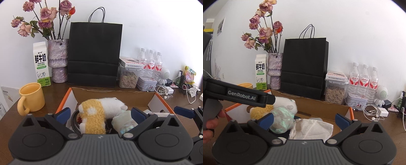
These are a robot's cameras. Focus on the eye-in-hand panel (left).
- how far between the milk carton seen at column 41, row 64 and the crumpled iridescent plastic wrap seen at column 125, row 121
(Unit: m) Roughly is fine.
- 0.44 m
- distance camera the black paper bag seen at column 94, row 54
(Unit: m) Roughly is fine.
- 0.43 m
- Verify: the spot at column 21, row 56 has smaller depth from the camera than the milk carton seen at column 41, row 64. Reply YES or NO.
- NO
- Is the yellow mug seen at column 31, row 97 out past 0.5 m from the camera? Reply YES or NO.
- NO
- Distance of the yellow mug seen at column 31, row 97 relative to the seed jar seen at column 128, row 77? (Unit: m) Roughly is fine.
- 0.44 m
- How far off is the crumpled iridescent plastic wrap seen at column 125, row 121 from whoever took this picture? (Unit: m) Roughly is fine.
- 0.17 m
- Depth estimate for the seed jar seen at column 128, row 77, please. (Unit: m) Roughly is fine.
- 0.47 m
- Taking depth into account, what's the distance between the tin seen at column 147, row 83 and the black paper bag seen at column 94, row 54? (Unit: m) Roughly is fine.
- 0.32 m
